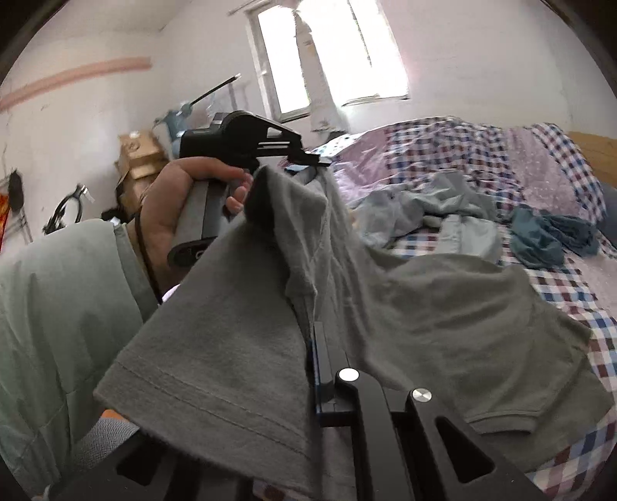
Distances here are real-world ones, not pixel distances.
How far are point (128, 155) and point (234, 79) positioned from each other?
0.839 m

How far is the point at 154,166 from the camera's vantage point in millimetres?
1272

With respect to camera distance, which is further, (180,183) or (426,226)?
(426,226)

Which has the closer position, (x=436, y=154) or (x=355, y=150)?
(x=436, y=154)

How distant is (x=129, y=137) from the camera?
1091mm

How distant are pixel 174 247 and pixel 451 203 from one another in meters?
0.658

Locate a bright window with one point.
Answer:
(339, 58)

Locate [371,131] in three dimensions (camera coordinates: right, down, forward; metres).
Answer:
(0.293, -0.587, 0.880)

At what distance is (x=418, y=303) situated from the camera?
259mm

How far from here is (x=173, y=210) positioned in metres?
0.153

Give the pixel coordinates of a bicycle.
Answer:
[60,210]

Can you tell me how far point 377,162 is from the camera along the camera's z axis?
2.723 ft

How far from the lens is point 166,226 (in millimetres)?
149

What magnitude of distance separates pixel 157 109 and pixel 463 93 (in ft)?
7.862

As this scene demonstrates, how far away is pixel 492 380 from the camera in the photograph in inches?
6.06

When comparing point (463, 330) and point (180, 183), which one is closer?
point (180, 183)

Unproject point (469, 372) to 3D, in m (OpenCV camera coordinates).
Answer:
(0.160, 0.102, 0.172)

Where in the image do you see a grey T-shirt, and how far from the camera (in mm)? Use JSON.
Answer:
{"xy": [404, 308], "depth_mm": 259}

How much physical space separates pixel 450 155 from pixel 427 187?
0.266 metres

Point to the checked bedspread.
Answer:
(579, 296)

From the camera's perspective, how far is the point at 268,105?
1384 mm
